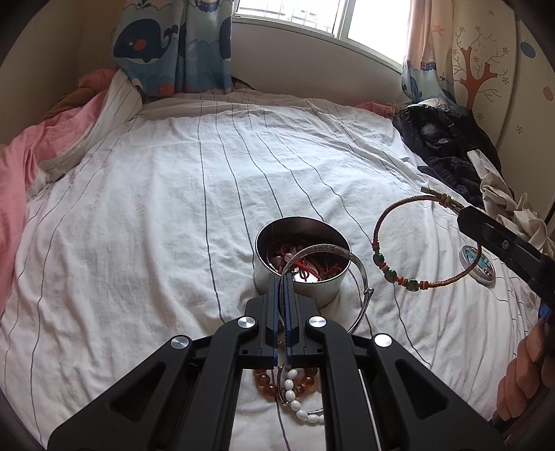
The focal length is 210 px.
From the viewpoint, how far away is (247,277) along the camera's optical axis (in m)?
0.218

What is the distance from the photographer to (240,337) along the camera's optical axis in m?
0.070

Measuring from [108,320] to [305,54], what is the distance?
1212 mm

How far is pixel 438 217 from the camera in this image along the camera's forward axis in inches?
15.08

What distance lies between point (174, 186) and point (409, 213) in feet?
1.374

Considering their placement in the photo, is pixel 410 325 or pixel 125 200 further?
pixel 125 200

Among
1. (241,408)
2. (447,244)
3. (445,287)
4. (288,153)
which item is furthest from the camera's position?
(288,153)

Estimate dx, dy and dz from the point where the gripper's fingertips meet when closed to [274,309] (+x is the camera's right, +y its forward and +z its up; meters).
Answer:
(0.000, -0.041, -0.002)

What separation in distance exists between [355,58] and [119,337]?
4.607ft

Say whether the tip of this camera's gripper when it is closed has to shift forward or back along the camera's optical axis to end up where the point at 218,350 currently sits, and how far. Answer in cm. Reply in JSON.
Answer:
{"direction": "back", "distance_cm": 6.9}

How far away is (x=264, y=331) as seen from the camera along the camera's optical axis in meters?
0.076

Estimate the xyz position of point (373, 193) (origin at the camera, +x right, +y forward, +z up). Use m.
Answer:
(0.191, 0.387, 0.064)

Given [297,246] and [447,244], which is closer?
[297,246]

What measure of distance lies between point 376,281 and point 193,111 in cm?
72.1

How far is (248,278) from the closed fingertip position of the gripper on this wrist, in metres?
0.094

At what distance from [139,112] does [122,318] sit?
719 mm

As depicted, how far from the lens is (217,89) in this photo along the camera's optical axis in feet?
2.470

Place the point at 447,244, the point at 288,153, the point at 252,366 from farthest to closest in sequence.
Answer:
the point at 288,153
the point at 447,244
the point at 252,366

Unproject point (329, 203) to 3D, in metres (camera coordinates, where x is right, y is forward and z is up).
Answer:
(0.086, 0.337, 0.037)

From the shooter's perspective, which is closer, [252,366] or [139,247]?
[252,366]

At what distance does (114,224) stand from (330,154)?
20.44 inches

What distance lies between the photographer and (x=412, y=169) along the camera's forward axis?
0.561 meters

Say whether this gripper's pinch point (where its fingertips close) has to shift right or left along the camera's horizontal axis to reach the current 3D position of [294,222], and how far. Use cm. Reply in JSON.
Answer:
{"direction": "right", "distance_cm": 2.2}

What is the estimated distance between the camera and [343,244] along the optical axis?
22.3cm

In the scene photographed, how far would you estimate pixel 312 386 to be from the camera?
0.473 feet

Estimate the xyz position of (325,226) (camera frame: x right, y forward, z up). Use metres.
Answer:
(0.057, 0.244, -0.001)

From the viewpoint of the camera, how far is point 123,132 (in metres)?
0.468
